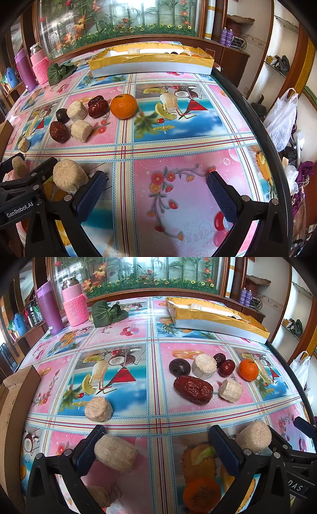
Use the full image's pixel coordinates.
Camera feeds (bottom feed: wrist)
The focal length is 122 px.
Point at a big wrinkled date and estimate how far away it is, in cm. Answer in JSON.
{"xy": [193, 389], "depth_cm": 11.9}
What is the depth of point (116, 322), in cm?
27.2
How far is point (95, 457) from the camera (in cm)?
7.9
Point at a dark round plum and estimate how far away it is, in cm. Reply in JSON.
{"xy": [179, 367], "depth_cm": 14.2}
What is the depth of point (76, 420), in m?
0.117
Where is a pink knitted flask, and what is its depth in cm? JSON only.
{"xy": [74, 304], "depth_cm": 23.8}
